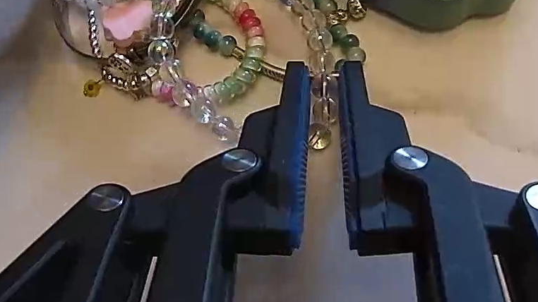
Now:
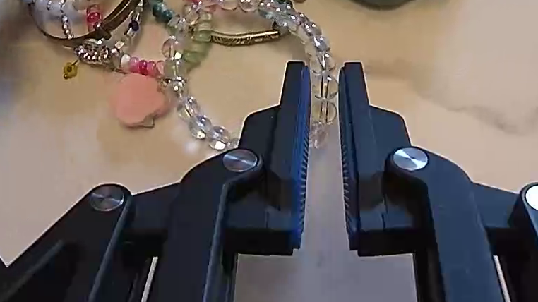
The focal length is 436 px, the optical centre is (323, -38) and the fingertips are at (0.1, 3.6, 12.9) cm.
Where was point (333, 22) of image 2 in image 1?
[380, 48]
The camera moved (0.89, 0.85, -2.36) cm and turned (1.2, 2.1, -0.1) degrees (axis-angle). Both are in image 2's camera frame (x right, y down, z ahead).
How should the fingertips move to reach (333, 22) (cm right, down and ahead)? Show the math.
In image 1: (380, 48)
Lens distortion: small
With the camera's turn undone = (380, 48) rotated by (-1.2, -2.1, 0.1) degrees = (364, 57)
Parallax in y = 57 − 22 = 35 px
Pixels from centre = 57 − (-38) = 95 px
Depth = (focal length × move down − pixels from centre × move ahead) / parallax = (436 × 0.85 − 95 × (-2.36)) / 35 = (370.6 − (-224.2)) / 35 = 594.8 / 35 = 17.0 cm
Right of the camera = (x − centre x) × depth / focal length = (333 − 323) × 17.0 / 436 = 0.4 cm
Down from the camera = (y − centre y) × depth / focal length = (22 − (-38)) × 17.0 / 436 = 2.3 cm
Offset = (right, down, depth) − fingertips = (0.4, 2.3, 17.0) − (0.1, 3.6, 12.9) = (0.3, -1.3, 4.1) cm
Would the fingertips close on that exact spot? no
